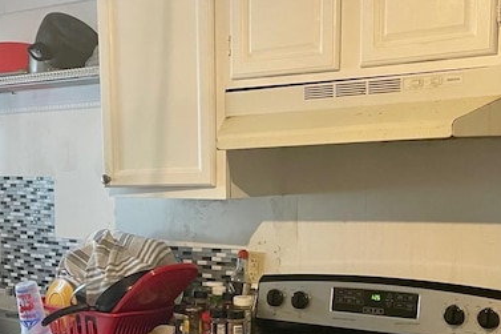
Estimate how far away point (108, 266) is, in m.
2.732
